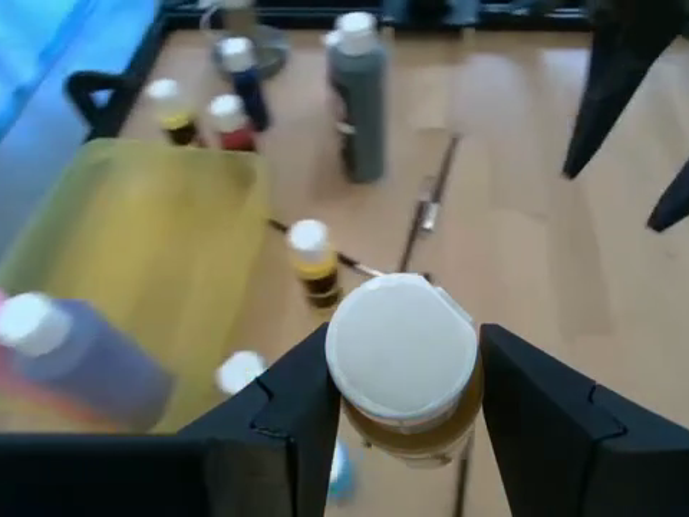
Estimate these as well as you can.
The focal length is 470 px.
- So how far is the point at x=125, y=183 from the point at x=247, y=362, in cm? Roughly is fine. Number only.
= 30
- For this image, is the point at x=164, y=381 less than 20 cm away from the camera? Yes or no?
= no
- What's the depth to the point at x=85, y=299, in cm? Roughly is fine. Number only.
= 44
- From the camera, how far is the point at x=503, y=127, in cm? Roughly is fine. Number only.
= 52
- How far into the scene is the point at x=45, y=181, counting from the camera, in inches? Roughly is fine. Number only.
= 68
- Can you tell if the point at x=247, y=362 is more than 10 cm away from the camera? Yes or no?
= yes
